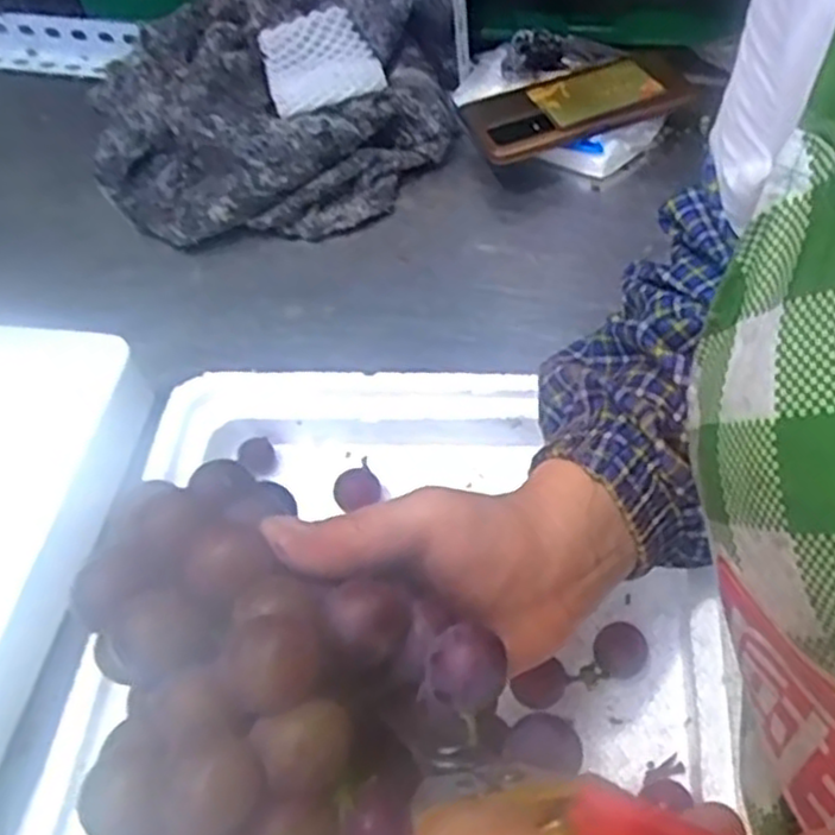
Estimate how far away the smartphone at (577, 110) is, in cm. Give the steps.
Edge pixels: (472, 140), (682, 71)
Actual size across the line of sight ≈ 16.3 cm
Size in the image = sqrt((682 - 472)^2 + (140 - 71)^2) = 221 px
Focal length ≈ 840 px
Depth = focal length * actual size / size in the image = 840 * 16.3 / 221 = 62.0 cm
